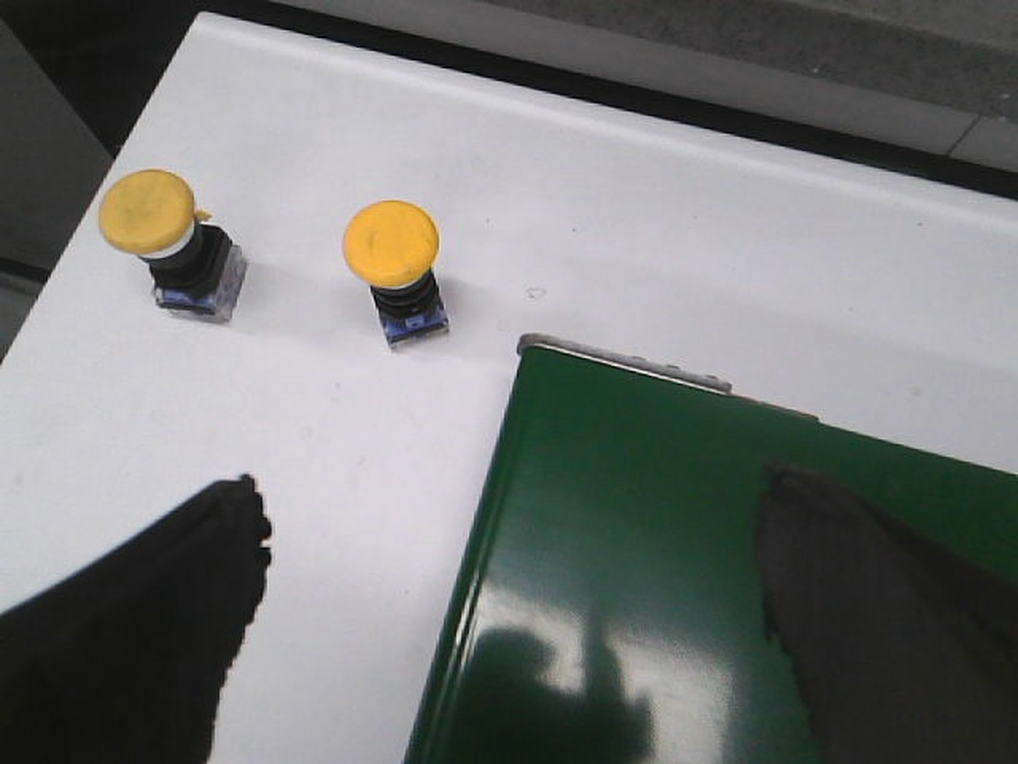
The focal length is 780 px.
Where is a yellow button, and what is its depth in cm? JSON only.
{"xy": [390, 242], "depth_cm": 30.5}
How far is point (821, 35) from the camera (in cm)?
33.4
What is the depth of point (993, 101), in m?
0.340
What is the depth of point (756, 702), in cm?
25.2
